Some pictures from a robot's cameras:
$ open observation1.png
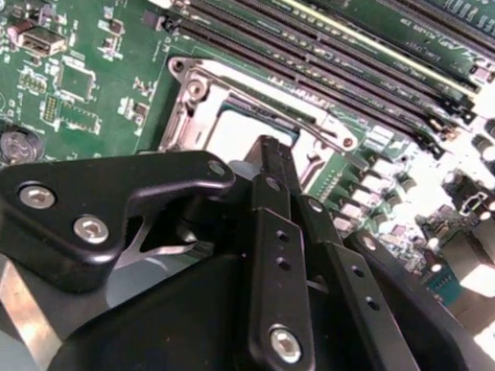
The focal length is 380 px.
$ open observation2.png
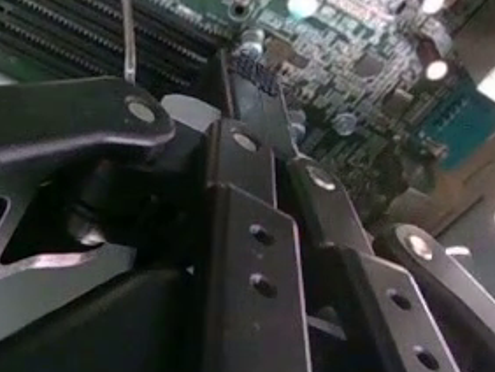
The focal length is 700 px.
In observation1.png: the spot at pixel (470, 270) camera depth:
8 in
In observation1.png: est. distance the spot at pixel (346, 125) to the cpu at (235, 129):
2 in
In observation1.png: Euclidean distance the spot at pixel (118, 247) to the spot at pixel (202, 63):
5 in
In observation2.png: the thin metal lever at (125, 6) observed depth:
8 in
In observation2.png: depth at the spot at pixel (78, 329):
3 in
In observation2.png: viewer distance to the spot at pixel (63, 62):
8 in
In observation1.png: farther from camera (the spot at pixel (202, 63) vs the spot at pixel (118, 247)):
the spot at pixel (202, 63)
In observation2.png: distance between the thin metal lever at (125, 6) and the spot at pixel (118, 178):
4 in
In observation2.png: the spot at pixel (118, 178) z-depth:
4 in
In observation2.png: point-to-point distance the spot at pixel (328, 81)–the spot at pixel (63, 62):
3 in
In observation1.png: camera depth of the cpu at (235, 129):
7 in
